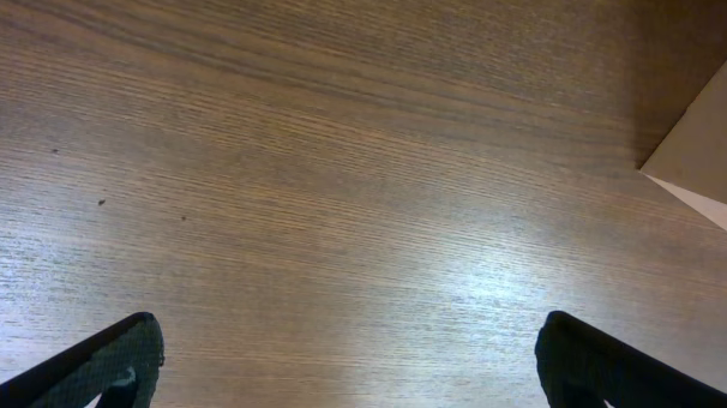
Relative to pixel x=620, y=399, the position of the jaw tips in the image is higher.
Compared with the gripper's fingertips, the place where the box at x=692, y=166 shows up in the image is higher.
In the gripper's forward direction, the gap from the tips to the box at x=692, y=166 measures 143 mm.
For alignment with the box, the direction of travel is right.
